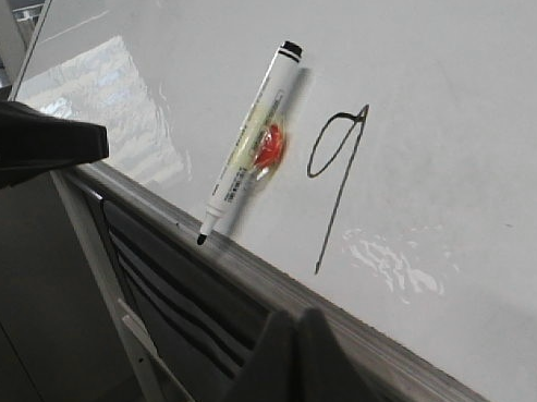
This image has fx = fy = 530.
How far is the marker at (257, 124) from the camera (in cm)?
33.5
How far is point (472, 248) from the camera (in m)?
0.238
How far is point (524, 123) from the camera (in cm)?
23.5
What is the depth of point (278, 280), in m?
0.313
